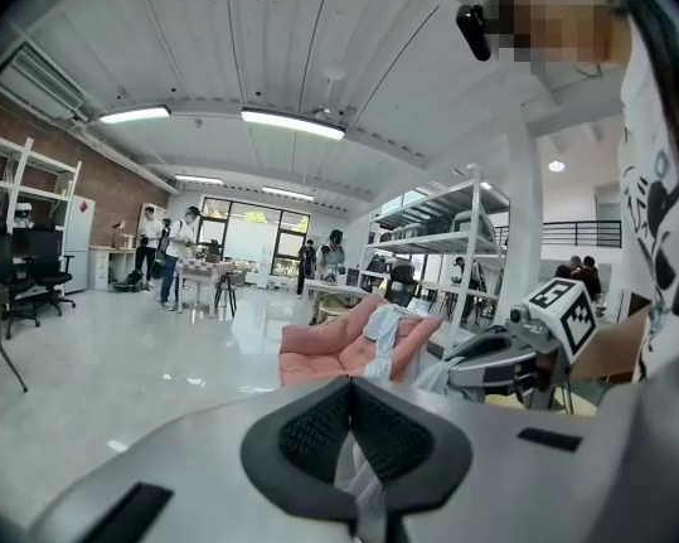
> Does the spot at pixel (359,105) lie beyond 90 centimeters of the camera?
yes
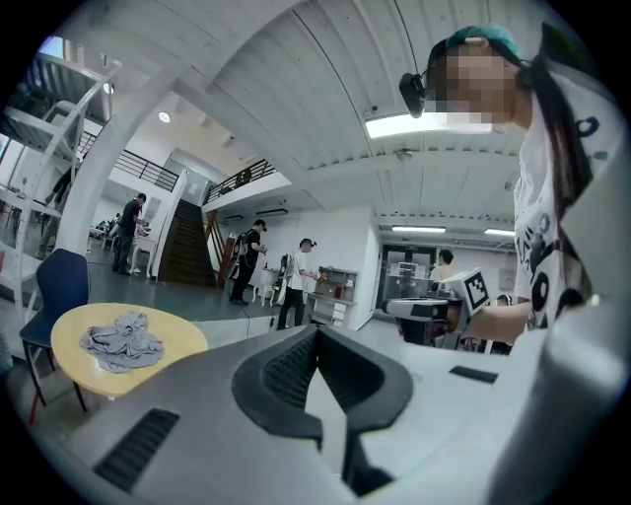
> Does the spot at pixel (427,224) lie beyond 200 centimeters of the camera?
yes
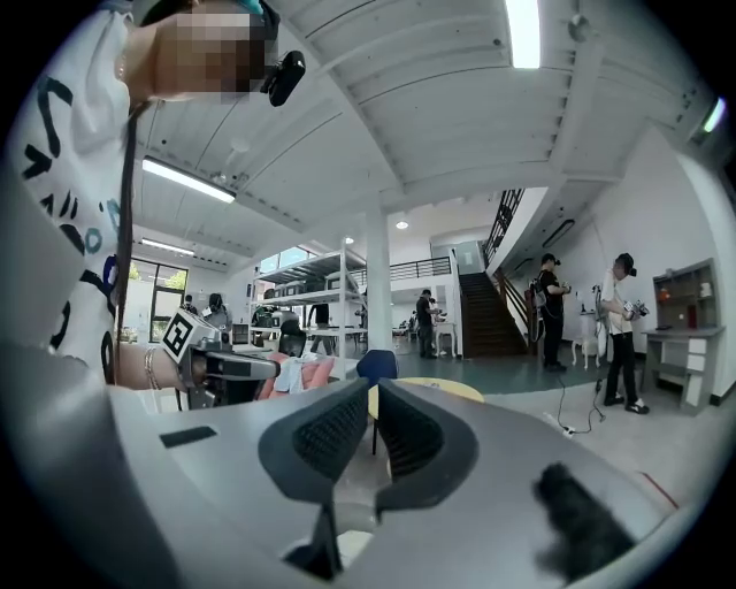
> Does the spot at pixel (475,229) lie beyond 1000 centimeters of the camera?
no
